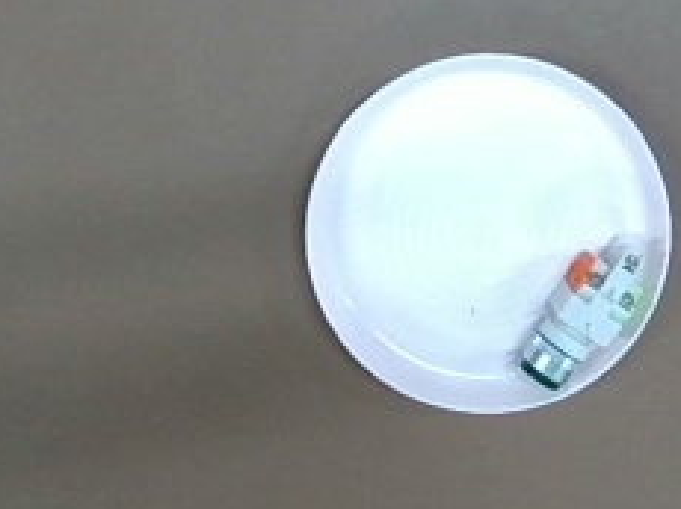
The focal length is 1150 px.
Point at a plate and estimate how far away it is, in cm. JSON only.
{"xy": [490, 170], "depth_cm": 59.3}
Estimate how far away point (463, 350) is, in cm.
60.1
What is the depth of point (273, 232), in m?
0.602
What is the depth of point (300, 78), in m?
0.594
